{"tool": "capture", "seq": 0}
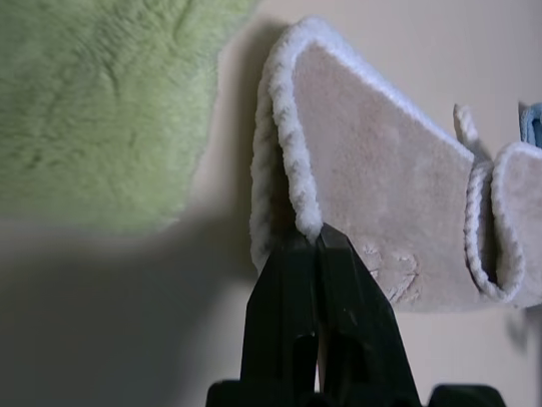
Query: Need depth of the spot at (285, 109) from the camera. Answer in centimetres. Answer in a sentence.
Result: The estimated depth of the spot at (285, 109) from the camera is 13.0 cm.
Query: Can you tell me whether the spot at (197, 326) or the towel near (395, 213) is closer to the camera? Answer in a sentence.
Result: The spot at (197, 326) and the towel near (395, 213) differ in depth, and the closer of them is the spot at (197, 326).
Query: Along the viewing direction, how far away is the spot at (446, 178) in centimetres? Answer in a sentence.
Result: Looking through the camera, the spot at (446, 178) is about 23.8 cm away.
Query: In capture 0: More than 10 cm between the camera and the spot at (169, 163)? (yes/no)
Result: yes
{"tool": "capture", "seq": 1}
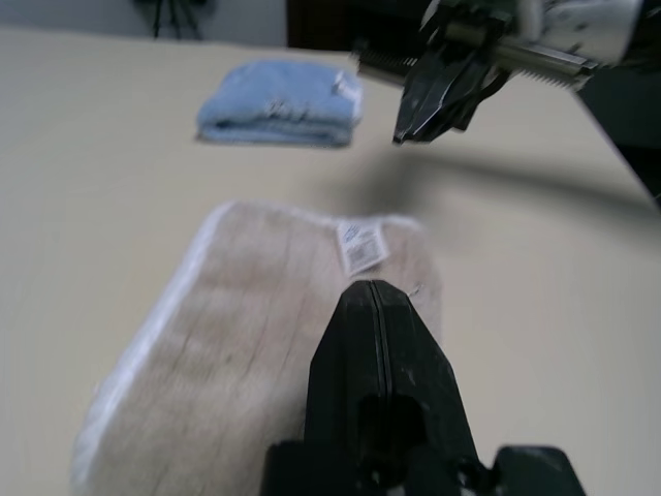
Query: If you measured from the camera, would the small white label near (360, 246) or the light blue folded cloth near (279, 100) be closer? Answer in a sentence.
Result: Looking at the small white label near (360, 246) and the light blue folded cloth near (279, 100), the camera sits closer to the small white label.
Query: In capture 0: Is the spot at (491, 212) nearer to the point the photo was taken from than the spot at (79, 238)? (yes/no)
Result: no
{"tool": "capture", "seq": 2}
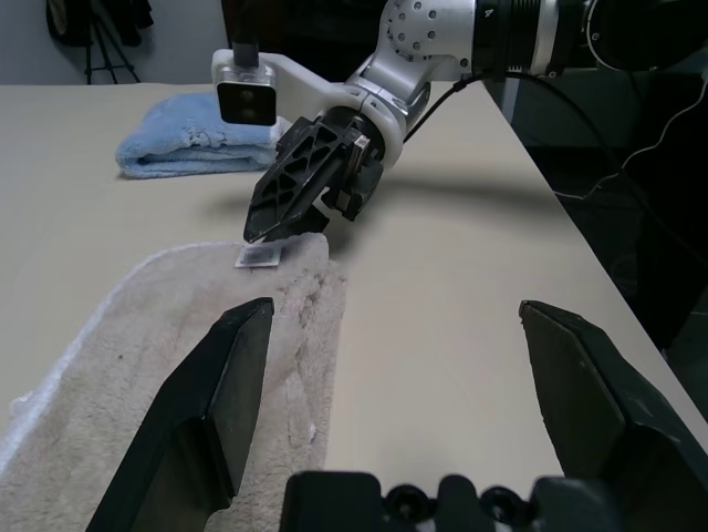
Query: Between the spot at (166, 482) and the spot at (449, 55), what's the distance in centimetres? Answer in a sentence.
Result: The 3D distance between the spot at (166, 482) and the spot at (449, 55) comes to 30.8 cm.
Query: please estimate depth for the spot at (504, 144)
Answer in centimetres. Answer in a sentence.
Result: Along the camera's viewing axis, the spot at (504, 144) is 49.2 cm out.
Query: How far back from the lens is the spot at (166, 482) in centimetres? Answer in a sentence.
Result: The depth of the spot at (166, 482) is 6.7 cm.
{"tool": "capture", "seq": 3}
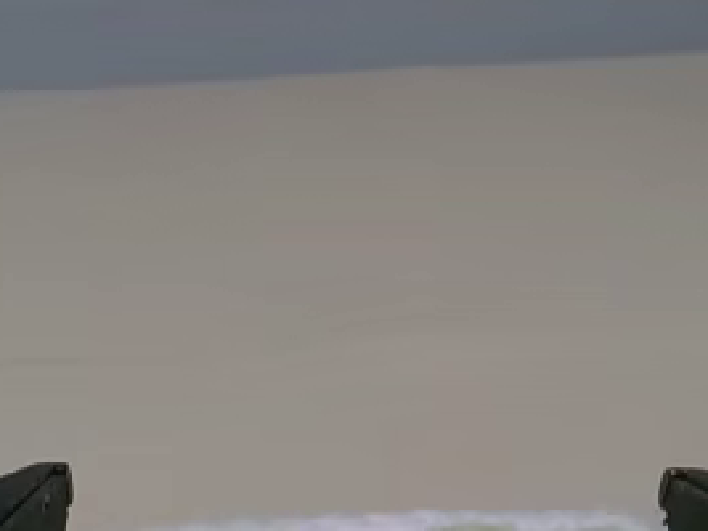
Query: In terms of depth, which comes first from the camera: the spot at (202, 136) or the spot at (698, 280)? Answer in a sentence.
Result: Out of the spot at (202, 136) and the spot at (698, 280), closest to the camera is the spot at (698, 280).
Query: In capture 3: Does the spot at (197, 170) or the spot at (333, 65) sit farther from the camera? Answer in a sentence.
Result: In terms of distance to the camera, between the spot at (197, 170) and the spot at (333, 65) the larger belongs to the spot at (333, 65).
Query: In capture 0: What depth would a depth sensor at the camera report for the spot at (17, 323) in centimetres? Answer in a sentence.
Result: Measured from the camera, the spot at (17, 323) is 9.5 cm away.
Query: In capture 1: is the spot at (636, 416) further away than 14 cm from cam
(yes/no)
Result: yes
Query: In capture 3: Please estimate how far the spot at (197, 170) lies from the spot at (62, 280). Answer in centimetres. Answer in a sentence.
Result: As the crow flies, the spot at (197, 170) to the spot at (62, 280) is 19.2 cm.
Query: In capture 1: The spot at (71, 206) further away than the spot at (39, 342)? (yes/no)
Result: yes
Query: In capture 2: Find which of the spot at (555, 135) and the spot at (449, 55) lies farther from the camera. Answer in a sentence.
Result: Comparing the spot at (555, 135) with the spot at (449, 55), the object at greater depth is the spot at (555, 135).
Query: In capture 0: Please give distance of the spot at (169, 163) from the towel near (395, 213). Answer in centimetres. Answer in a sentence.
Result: From the spot at (169, 163) to the towel near (395, 213) it is 11.1 cm.
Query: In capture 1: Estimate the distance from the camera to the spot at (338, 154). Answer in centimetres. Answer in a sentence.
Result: In camera coordinates, the spot at (338, 154) has a depth of 40.1 cm.
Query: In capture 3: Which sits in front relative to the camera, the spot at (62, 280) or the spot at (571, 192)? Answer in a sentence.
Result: Measured from the camera, the closer of the spot at (62, 280) and the spot at (571, 192) is the spot at (62, 280).
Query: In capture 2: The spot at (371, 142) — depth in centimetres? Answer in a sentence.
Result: The camera is separated from the spot at (371, 142) by 29.8 cm.
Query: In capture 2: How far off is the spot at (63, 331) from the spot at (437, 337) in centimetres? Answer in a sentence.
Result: Between the spot at (437, 337) and the spot at (63, 331), the distance is 22.9 cm.
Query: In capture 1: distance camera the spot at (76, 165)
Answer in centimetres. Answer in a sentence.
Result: The spot at (76, 165) appears at a camera distance of 37.1 cm.
